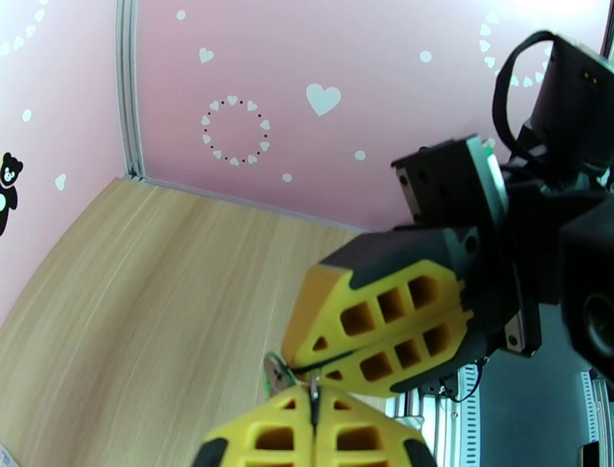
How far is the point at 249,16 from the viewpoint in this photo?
50.0 cm

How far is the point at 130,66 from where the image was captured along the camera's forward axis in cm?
57.1

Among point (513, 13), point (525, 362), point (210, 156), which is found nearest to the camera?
point (513, 13)

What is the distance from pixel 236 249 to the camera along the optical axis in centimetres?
59.3

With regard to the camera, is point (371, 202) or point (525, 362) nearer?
point (525, 362)

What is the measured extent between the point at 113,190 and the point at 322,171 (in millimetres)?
511

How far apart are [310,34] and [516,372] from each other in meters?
0.75

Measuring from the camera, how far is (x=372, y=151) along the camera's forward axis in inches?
25.65

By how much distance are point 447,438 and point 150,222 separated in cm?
67.6

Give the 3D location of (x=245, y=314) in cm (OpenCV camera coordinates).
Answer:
(-11.0, 11.6, 49.6)

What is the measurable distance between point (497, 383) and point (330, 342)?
530 mm

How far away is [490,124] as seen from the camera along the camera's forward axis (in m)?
0.56

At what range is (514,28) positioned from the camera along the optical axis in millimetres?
404

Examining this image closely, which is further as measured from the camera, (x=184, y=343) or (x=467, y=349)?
(x=184, y=343)

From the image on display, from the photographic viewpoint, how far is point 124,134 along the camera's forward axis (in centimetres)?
67.9

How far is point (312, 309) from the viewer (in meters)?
0.10

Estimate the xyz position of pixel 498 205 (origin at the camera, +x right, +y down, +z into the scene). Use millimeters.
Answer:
(64, -13, 99)
